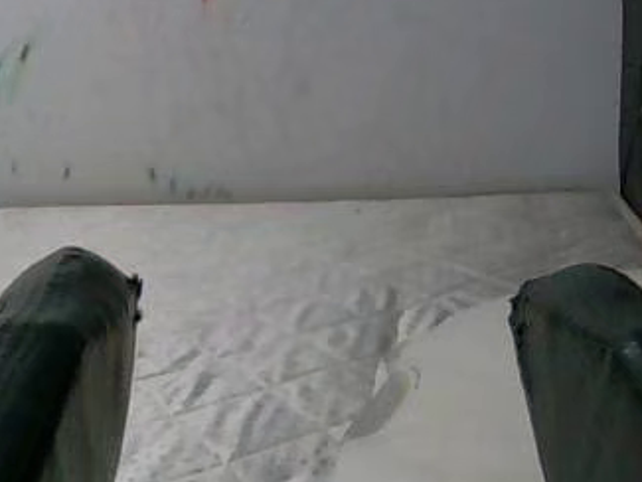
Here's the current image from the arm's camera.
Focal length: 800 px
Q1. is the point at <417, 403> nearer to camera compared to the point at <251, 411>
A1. yes

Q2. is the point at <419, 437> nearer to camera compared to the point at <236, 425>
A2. yes

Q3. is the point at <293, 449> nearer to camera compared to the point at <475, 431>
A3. no

